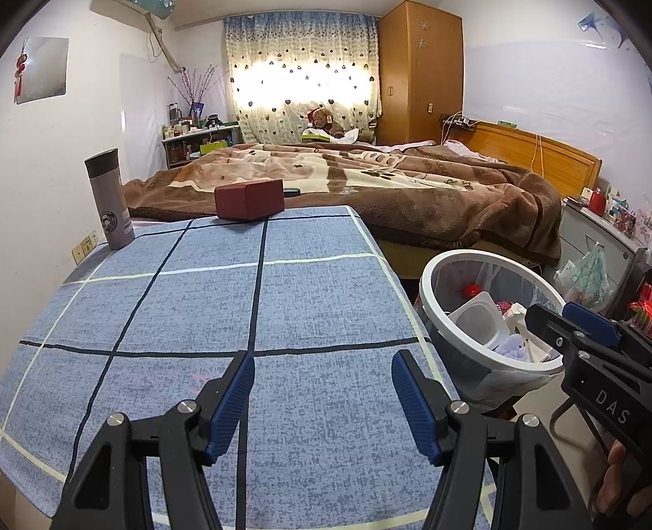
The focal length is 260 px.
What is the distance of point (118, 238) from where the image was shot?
0.400m

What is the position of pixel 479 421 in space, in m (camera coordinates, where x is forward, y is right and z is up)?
(0.062, 0.049, -0.048)

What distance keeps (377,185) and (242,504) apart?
3.056ft

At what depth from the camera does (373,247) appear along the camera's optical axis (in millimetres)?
387

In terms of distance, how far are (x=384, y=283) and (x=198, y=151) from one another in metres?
2.526

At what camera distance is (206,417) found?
65 mm

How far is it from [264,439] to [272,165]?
1.062 meters

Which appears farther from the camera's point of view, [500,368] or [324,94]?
[324,94]

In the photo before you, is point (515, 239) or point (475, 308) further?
point (515, 239)

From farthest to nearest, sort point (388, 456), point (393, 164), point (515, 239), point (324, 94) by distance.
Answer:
point (324, 94) → point (393, 164) → point (515, 239) → point (388, 456)

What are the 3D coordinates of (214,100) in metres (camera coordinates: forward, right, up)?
(2.118, -1.108, 1.697)

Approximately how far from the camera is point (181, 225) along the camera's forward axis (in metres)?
0.468

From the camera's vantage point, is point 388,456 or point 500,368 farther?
point 500,368

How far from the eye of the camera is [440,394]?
0.079 meters

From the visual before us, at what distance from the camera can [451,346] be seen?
235 millimetres

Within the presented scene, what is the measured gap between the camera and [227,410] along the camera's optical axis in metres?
0.076

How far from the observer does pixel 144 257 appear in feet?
1.220

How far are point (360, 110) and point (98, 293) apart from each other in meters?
2.760

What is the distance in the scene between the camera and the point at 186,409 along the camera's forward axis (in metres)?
0.066

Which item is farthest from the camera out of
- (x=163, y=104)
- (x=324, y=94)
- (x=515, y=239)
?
(x=324, y=94)

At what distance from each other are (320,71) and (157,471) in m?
2.950

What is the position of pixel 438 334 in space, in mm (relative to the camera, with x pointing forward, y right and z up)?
(253, 119, -72)

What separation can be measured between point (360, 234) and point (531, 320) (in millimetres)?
314
